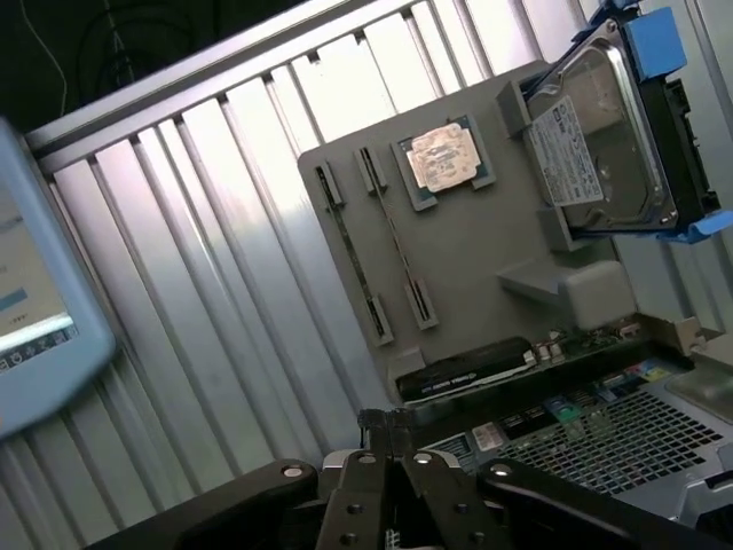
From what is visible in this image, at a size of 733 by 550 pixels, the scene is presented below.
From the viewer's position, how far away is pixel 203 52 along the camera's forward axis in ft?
1.164

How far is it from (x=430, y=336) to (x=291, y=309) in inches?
4.48

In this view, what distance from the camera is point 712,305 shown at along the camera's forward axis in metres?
0.356

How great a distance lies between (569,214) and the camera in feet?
1.005

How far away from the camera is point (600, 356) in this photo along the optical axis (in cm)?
35.4

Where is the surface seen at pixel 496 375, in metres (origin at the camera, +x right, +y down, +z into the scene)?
(0.083, 0.060, 0.287)

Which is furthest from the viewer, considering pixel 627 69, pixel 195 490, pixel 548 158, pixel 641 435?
pixel 195 490

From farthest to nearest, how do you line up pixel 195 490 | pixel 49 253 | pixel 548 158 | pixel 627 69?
pixel 195 490, pixel 49 253, pixel 548 158, pixel 627 69

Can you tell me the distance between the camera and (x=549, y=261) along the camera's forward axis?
0.350 m

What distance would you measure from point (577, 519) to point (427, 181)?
0.279 metres

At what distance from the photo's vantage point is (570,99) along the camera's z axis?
0.810 feet

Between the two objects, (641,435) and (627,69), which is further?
(641,435)

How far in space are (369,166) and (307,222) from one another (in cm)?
7.1

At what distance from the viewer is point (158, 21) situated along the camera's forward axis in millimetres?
1147

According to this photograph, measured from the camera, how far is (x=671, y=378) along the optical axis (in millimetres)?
309

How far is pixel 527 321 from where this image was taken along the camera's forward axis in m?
0.355

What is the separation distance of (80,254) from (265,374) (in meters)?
0.179

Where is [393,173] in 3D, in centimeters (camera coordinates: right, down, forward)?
(2.2, -8.3, 34.8)

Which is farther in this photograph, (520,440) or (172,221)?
(172,221)

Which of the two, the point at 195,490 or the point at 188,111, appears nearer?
the point at 188,111

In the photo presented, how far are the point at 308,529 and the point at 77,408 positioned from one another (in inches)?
14.89

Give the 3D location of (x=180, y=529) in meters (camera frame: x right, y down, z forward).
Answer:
(-0.032, 0.044, 0.078)

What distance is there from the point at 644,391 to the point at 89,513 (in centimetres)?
46.3
